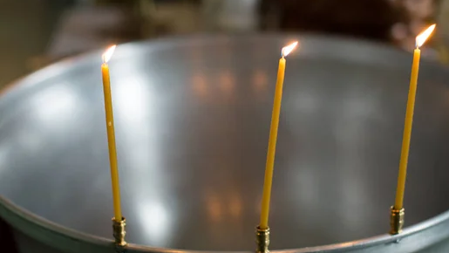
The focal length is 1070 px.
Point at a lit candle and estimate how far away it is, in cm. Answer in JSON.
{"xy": [406, 138], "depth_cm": 106.1}
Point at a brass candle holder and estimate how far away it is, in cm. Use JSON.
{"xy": [119, 235], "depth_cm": 102.2}
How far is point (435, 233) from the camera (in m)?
1.06
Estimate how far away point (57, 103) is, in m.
1.48
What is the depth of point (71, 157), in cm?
150.0
